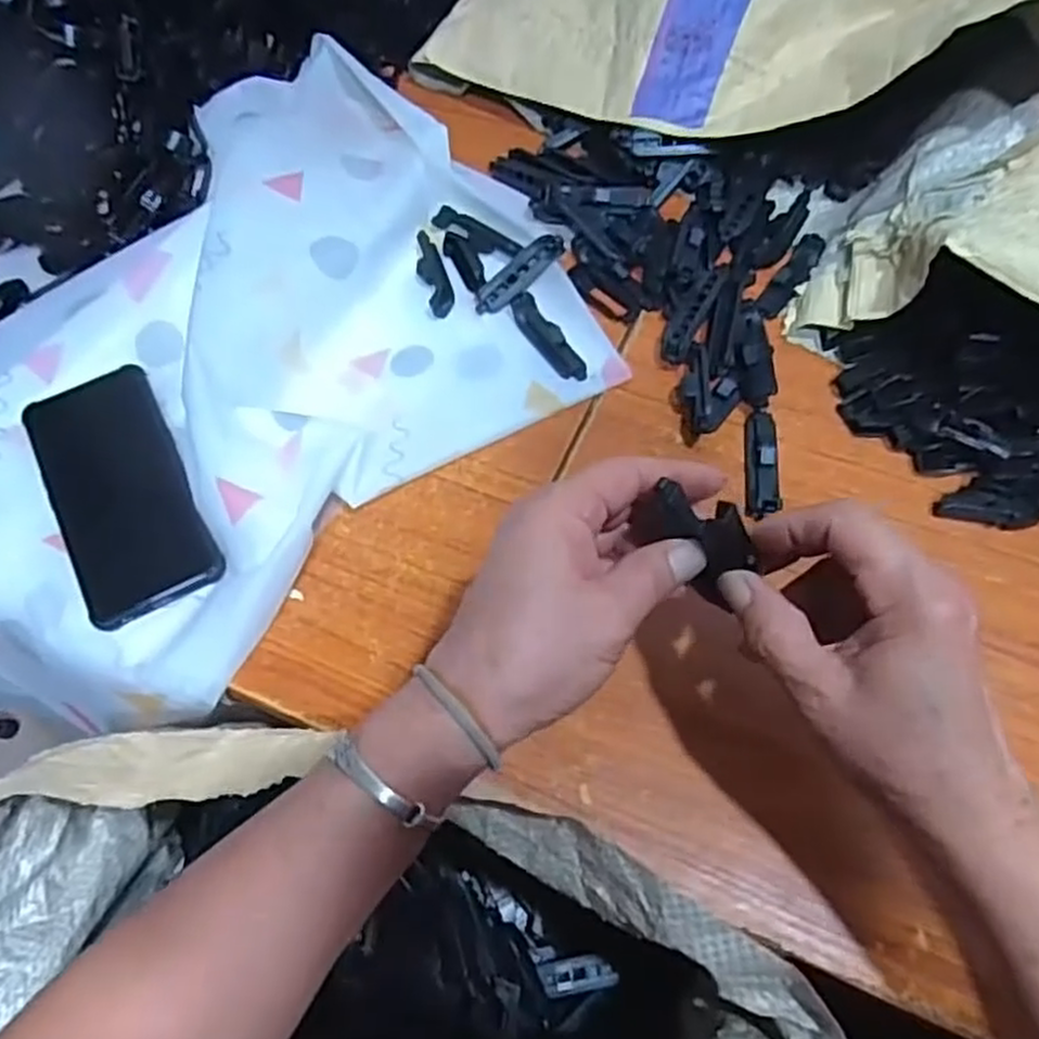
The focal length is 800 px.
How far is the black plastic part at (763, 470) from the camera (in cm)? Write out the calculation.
Edges: (758, 408), (764, 516)
Real size across the line of sight ≈ 6.4 cm
Size in pixels = √((764 - 758)² + (516 - 408)²) = 108 px
Depth = focal length · real size / size in pixels = 800 · 6.4 / 108 = 47.4 cm
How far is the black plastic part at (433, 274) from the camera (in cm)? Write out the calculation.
Edges: (417, 234), (447, 315)
Real size across the line of sight ≈ 6.0 cm
Size in pixels = √((447 - 417)² + (315 - 234)²) = 86 px
Depth = focal length · real size / size in pixels = 800 · 6.0 / 86 = 55.8 cm
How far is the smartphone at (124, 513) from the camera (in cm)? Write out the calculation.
Edges: (73, 387), (165, 605)
Real size across the line of sight ≈ 14.0 cm
Size in pixels = √((165 - 73)² + (605 - 387)²) = 237 px
Depth = focal length · real size / size in pixels = 800 · 14.0 / 237 = 47.3 cm
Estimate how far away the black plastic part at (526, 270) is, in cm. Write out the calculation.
Edges: (478, 313), (559, 236)
Real size across the line of sight ≈ 7.5 cm
Size in pixels = √((559 - 478)² + (313 - 236)²) = 112 px
Depth = focal length · real size / size in pixels = 800 · 7.5 / 112 = 53.6 cm
